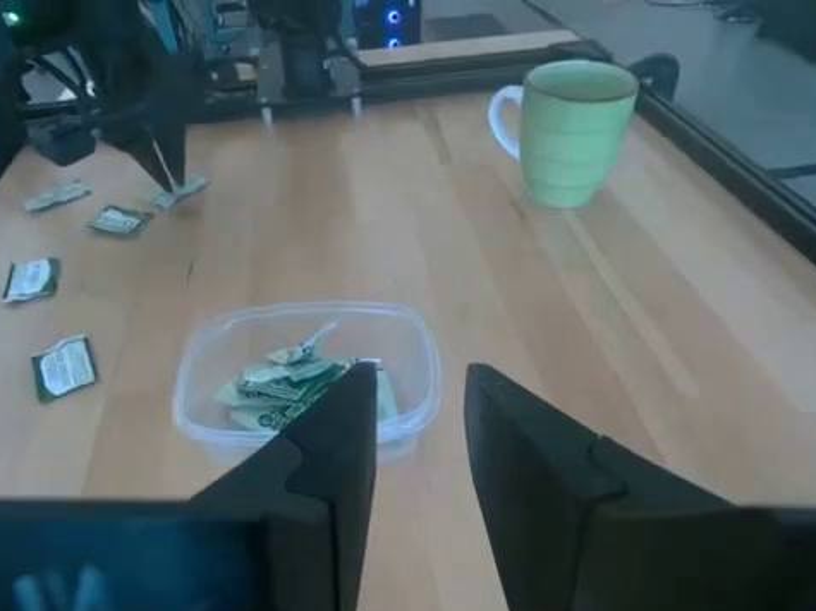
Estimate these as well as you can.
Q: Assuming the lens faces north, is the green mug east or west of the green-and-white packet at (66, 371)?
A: east
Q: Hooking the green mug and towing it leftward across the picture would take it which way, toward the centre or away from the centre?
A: toward the centre
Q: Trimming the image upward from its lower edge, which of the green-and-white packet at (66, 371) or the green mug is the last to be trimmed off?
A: the green mug
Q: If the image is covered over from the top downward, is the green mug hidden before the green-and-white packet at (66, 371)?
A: yes
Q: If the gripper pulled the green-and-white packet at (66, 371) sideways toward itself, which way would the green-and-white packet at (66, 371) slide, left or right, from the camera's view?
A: right
